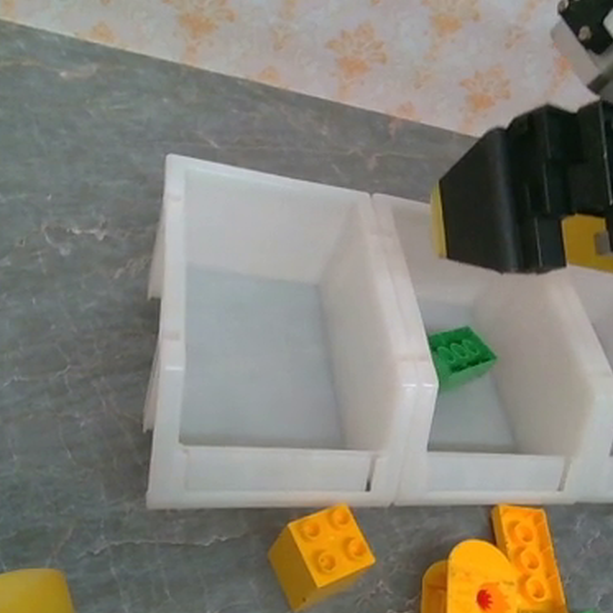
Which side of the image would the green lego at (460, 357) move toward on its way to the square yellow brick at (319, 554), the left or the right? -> left
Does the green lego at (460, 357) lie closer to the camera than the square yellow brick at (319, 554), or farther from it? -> farther
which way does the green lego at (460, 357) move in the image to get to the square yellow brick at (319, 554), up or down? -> down
